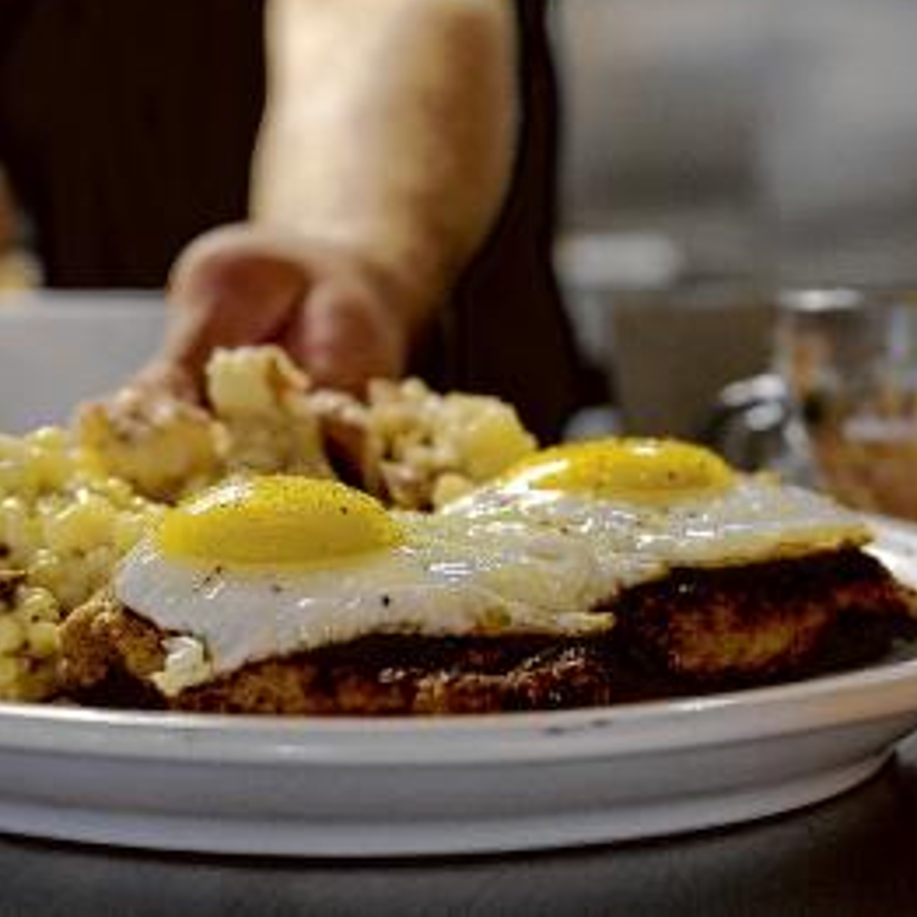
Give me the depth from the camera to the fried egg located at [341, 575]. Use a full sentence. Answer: Measured from the camera, the fried egg located at [341, 575] is 62.0 cm away.
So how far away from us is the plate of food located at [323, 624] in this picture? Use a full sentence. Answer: The distance from the camera to the plate of food located at [323, 624] is 60.6 cm.
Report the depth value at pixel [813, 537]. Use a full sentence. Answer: From the lens, pixel [813, 537] is about 66.3 cm away.
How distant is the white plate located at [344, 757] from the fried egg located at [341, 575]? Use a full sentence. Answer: The direct distance between the fried egg located at [341, 575] and the white plate located at [344, 757] works out to 7.2 cm.
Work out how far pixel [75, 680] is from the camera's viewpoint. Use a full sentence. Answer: By my estimate, pixel [75, 680] is 63.1 cm from the camera.
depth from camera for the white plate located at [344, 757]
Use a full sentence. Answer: The white plate located at [344, 757] appears at a camera distance of 55.2 cm.
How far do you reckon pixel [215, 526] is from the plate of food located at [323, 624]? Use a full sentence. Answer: Between pixel [215, 526] and the plate of food located at [323, 624], the distance is 3.7 cm.
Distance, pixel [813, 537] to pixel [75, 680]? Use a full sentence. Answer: The vector from pixel [813, 537] to pixel [75, 680] has a length of 15.5 cm.
